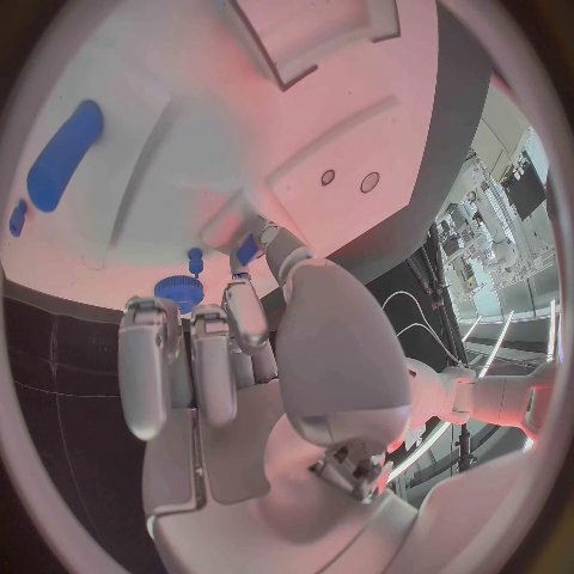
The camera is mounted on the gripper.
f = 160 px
- How far away does the board at <347, 132> sit from the point where this was shot? Answer in a sentence.
- I'd say 0.085 m.
- How far away does pixel <238, 202> sit from the point where this was shot? Answer in a sentence.
- I'd say 0.110 m.
- How far away does pixel <145, 248> sit from the point where this was shot? Answer in a sentence.
- I'd say 0.108 m.
- How far away does pixel <255, 201> sit from the point where this was shot? Answer in a sentence.
- I'd say 0.118 m.
- How far away does pixel <372, 220> sit from the point where this was shot? Answer in a sentence.
- I'd say 0.195 m.
